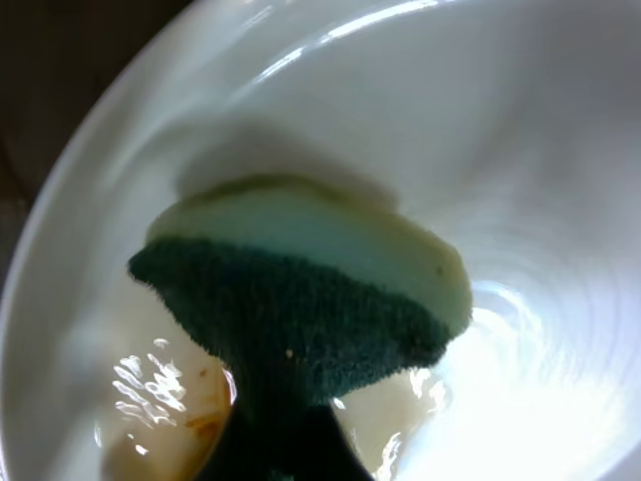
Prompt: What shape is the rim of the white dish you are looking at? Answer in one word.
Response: Round

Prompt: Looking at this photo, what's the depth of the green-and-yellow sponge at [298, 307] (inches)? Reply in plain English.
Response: The camera is 2.9 inches from the green-and-yellow sponge at [298, 307].

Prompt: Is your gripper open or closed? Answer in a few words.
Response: Closed on a sponge

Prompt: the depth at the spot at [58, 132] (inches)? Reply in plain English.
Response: Roughly 2.9 inches.

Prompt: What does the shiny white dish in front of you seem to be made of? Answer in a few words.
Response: Glazed ceramic

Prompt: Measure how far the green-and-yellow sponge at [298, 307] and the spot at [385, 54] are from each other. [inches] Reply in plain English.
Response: Straight line: 1.8 inches.

